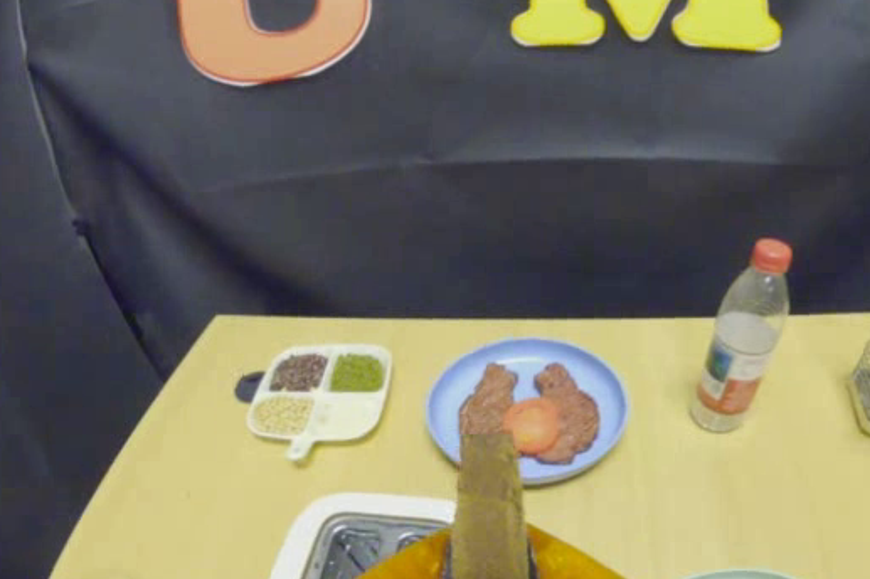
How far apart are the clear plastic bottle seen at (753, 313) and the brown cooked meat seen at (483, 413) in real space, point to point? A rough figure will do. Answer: It comes to 11 inches.
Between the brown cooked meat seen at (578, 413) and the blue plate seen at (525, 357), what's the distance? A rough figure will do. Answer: roughly 4 inches
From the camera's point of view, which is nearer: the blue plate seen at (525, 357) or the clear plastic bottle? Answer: The clear plastic bottle, by the look of it.
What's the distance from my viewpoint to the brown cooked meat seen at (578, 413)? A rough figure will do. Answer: About 21 inches.
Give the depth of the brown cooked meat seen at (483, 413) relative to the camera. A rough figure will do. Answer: It's roughly 21 inches from the lens.
